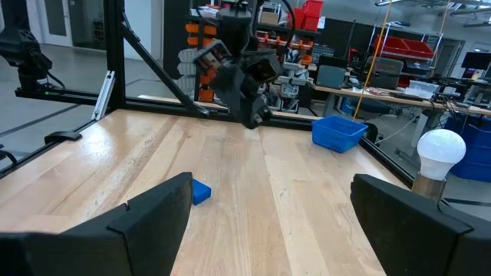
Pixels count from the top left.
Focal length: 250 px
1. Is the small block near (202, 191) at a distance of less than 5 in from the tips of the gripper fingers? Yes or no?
No
